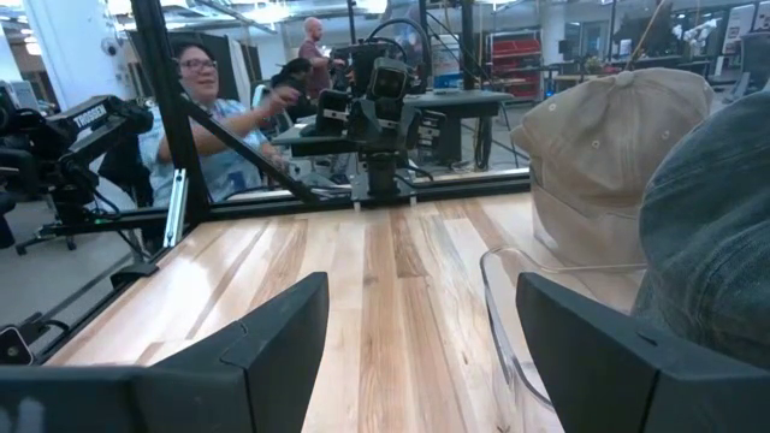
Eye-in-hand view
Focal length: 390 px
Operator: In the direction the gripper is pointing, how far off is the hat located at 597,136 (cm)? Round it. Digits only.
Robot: 34
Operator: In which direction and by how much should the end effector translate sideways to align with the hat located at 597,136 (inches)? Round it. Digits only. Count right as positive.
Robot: +9
